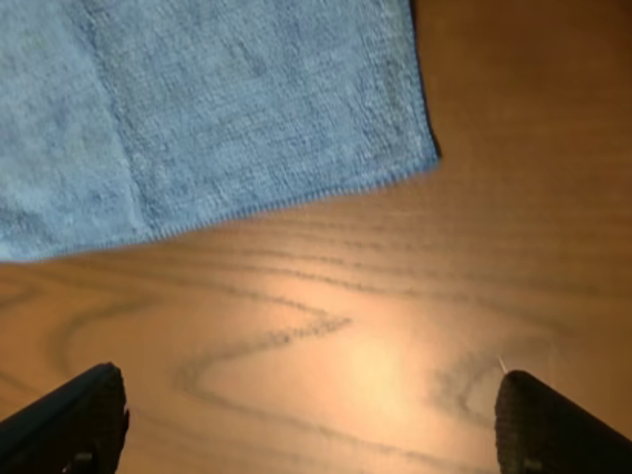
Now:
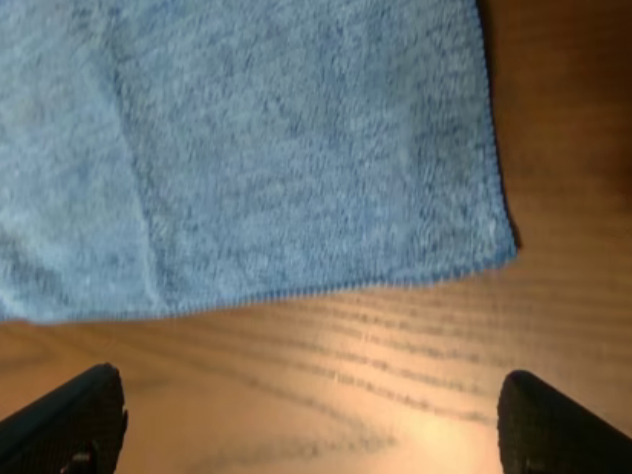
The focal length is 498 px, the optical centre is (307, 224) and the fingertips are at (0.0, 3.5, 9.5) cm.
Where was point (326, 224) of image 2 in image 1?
[287, 147]
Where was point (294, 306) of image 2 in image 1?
[261, 221]
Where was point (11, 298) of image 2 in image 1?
out of view
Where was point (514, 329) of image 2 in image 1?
[438, 221]
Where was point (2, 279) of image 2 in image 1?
out of view
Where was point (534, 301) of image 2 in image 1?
[452, 197]
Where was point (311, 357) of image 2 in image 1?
[279, 262]
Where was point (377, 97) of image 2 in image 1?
[325, 39]
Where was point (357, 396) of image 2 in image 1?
[318, 290]
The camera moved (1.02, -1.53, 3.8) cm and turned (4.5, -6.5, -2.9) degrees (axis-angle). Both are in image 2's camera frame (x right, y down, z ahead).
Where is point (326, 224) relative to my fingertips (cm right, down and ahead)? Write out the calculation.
Match in image 1: (287, 147)
Lens distortion: small
With the camera's turn undone = (287, 147) rotated by (-4.5, 6.5, 2.9) degrees = (346, 187)
Parallax in y = 187 - 224 = -37 px
Pixels from centre = 187 - 224 = -37 px
Depth = (focal length * move down - pixels from centre * move ahead) / parallax = (498 * (-1.53) - (-37) * 3.8) / (-37) = (-761.94 - (-140.6)) / (-37) = -621.34 / (-37) = 16.8 cm
Right of the camera = (x - centre x) * depth / focal length = (326 - 307) * 16.8 / 498 = 0.6 cm
Down from the camera = (y - centre y) * depth / focal length = (224 - 224) * 16.8 / 498 = 0.0 cm
From the fingertips = (right, down, depth) - fingertips = (0.6, 0.0, 16.8) - (0.0, 3.5, 9.5) = (0.6, -3.5, 7.3) cm
If I closed now, would that point be between the fingertips? no
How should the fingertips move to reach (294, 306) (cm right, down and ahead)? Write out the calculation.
Match in image 1: (261, 221)
Lens distortion: small
With the camera's turn undone = (261, 221) rotated by (-4.5, 6.5, 2.9) degrees = (317, 259)
Parallax in y = 259 - 306 = -47 px
Pixels from centre = 259 - 224 = 35 px
Depth = (focal length * move down - pixels from centre * move ahead) / parallax = (498 * (-1.53) - 35 * 3.8) / (-47) = (-761.94 - 133) / (-47) = -894.94 / (-47) = 19.0 cm
Right of the camera = (x - centre x) * depth / focal length = (294 - 307) * 19.0 / 498 = -0.5 cm
Down from the camera = (y - centre y) * depth / focal length = (306 - 224) * 19.0 / 498 = 3.1 cm
From the fingertips = (right, down, depth) - fingertips = (-0.5, 3.1, 19.0) - (0.0, 3.5, 9.5) = (-0.5, -0.4, 9.5) cm
If I closed now, would that point be between the fingertips? no
